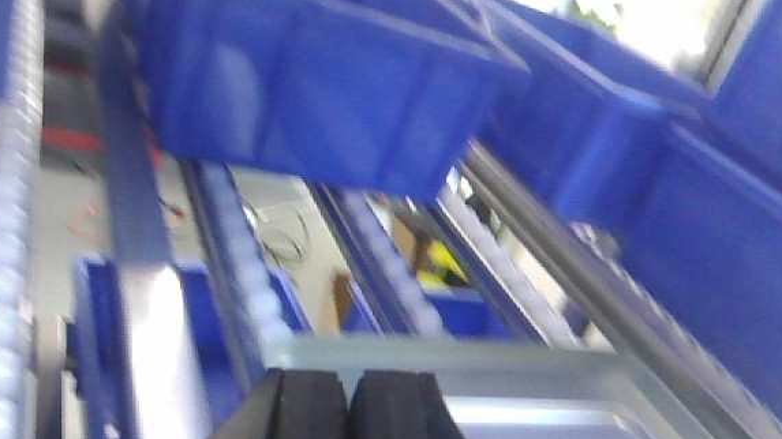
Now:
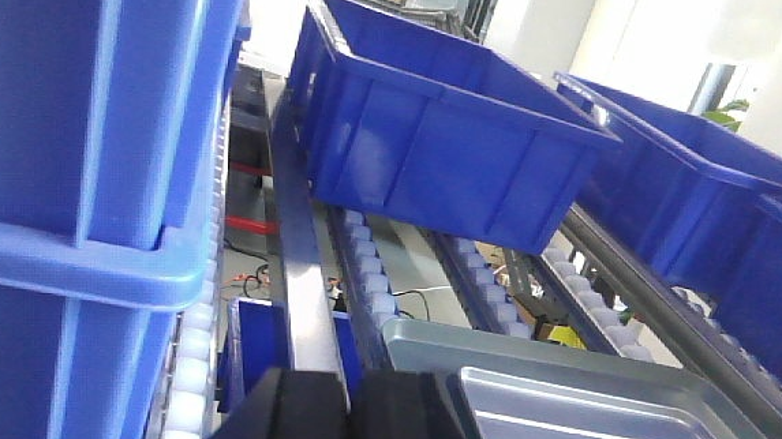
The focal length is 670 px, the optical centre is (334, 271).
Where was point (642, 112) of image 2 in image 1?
[534, 23]
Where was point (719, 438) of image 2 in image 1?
[657, 435]
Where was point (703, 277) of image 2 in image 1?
[607, 217]
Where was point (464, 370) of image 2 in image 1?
hidden
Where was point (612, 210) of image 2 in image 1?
[506, 139]
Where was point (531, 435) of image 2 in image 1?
out of view
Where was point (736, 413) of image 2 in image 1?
[665, 393]
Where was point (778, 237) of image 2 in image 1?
[687, 173]
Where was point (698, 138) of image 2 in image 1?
[587, 50]
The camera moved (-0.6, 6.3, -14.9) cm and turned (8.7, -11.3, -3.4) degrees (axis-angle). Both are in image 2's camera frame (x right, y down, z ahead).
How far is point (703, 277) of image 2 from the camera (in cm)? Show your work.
In image 1: (607, 217)
Lens distortion: small
Without the rotation = (607, 217) rotated by (-8.7, 11.3, 3.4) degrees = (777, 341)
Disparity in x = 777 − 703 = 74 px
Pixels from centre = 777 − 334 = 443 px
Depth = (focal length × move right − pixels from centre × move ahead) / disparity = (670 × (-0.6) − 443 × (-14.9)) / 74 = (-402 − (-6600.7)) / 74 = 6198.7 / 74 = 83.8 cm
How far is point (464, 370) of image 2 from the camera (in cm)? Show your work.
In image 1: hidden, so can't triangulate
Estimated depth ≈ 51.9 cm
